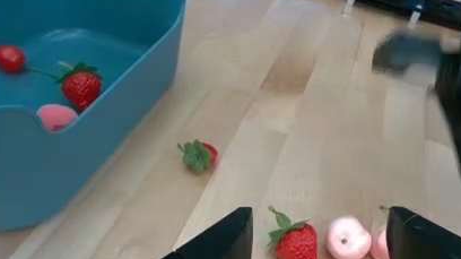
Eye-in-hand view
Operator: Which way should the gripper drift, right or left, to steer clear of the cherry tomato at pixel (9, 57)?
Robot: Right.
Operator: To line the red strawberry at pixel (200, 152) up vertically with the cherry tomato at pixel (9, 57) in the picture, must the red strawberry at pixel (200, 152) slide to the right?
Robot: No.
